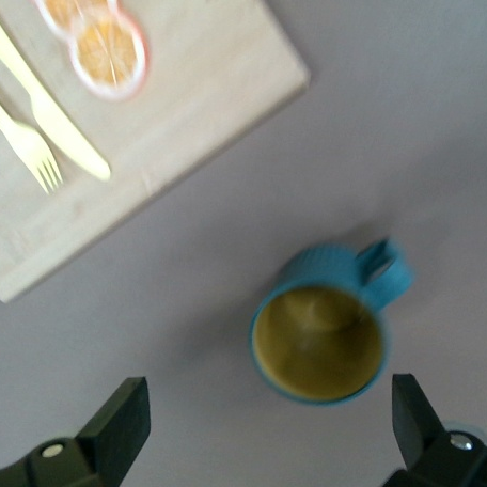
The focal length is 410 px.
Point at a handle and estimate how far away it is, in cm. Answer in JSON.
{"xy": [387, 276], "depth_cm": 24.4}
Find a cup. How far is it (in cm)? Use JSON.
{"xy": [318, 329], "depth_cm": 33.0}
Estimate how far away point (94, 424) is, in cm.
11.7
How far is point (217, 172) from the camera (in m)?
0.331
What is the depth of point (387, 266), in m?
0.246
